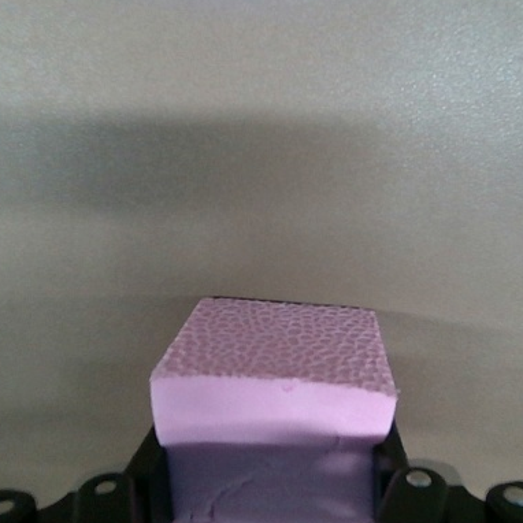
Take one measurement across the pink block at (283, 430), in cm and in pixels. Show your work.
Physical size ≈ 5.5 cm
Opposite edges: (156, 430), (388, 430)
Size in the image = 388 - 156 = 232 px
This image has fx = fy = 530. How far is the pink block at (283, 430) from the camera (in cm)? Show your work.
Depth = focal length × physical size / size in the image = 530 × 5.5 / 232 = 12.6 cm
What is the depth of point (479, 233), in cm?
17.6
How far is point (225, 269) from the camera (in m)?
0.183
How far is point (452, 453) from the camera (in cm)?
19.3
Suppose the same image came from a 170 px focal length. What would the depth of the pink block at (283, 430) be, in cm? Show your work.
Depth = focal length × physical size / size in the image = 170 × 5.5 / 232 = 4.0 cm
